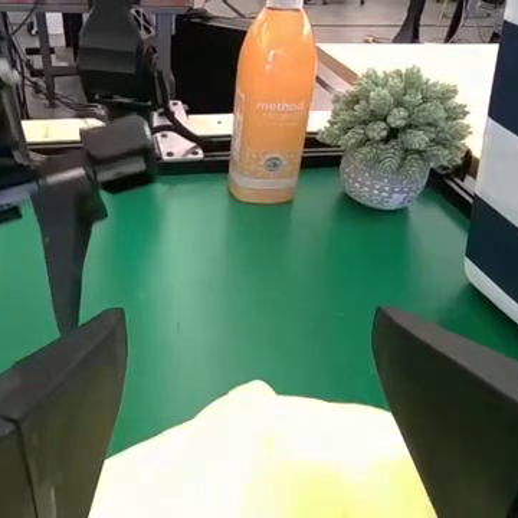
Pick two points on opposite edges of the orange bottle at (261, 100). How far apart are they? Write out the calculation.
Physical size ≈ 7.2 cm
Opposite edges: (236, 98), (309, 104)
Size in the image = √((309 - 236)² + (104 - 98)²) = 73 px
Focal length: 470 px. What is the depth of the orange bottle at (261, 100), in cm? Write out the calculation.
Depth = focal length · physical size / size in the image = 470 · 7.2 / 73 = 46.4 cm
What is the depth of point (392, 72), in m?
0.47
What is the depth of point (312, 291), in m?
0.41
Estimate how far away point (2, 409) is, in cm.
6.3
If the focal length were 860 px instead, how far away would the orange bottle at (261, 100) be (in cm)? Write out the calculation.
Depth = focal length · physical size / size in the image = 860 · 7.2 / 73 = 84.8 cm
